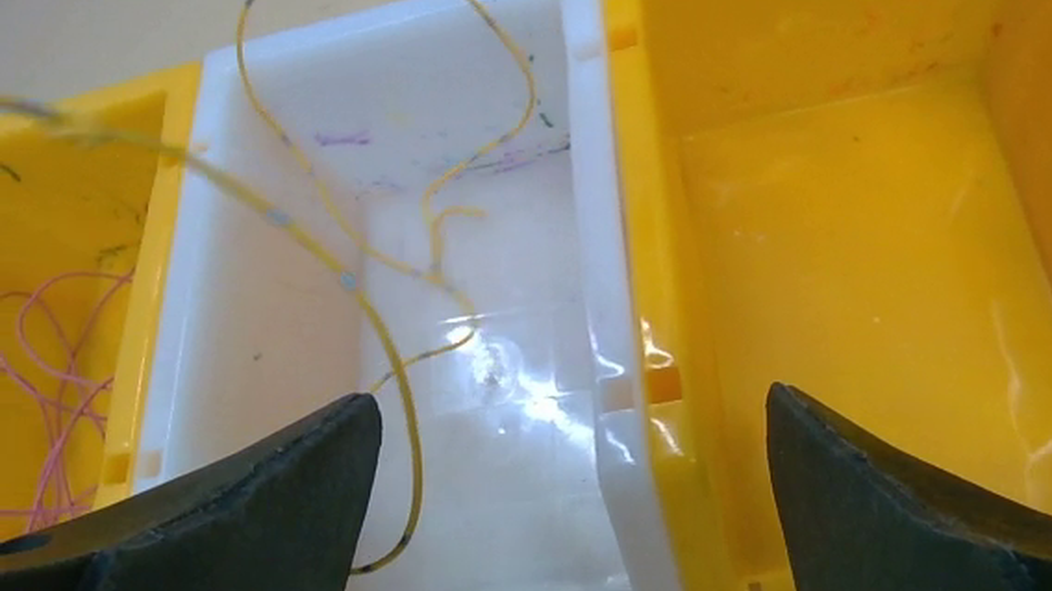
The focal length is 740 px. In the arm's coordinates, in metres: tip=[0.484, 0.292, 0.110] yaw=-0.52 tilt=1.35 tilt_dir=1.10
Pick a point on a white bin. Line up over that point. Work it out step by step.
White bin: at (519, 473)
Where the gripper would land: (576, 412)
Error right in the picture ≈ -0.038 m
Error up in the picture ≈ 0.008 m (measured in the arm's xy plane; from this camera angle, the point appears below the landing spot)
Picture right, in the arm's axes = (cos(yaw), sin(yaw)) = (cos(-0.52), sin(-0.52)) = (0.868, -0.497)
Picture up, in the arm's axes = (-sin(yaw), cos(yaw)) = (0.497, 0.868)
Move = error right × picture right + error up × picture up = -0.038 × (0.868, -0.497) + 0.008 × (0.497, 0.868) = (-0.029, 0.026) m
Target = tip + move = (0.484, 0.292) + (-0.029, 0.026) = (0.455, 0.318) m
Length of the move = √((-0.029)² + 0.026²) = 0.039 m
Lined up before the move (within 0.02 m)? 0.039 ≥ 0.02, so no
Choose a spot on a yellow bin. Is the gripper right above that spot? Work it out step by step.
Yellow bin: at (871, 288)
Where the gripper would land: (576, 412)
Error right in the picture ≈ 0.074 m
Error up in the picture ≈ 0.056 m
Picture right, in the arm's axes = (cos(yaw), sin(yaw)) = (cos(-0.52), sin(-0.52)) = (0.868, -0.497)
Picture up, in the arm's axes = (-sin(yaw), cos(yaw)) = (0.497, 0.868)
Move = error right × picture right + error up × picture up = 0.074 × (0.868, -0.497) + 0.056 × (0.497, 0.868) = (0.092, 0.012) m
Target = tip + move = (0.484, 0.292) + (0.092, 0.012) = (0.576, 0.304) m
Length of the move = √(0.092² + 0.012²) = 0.093 m
Lined up (within 0.02 m)? 0.093 ≥ 0.02, so no
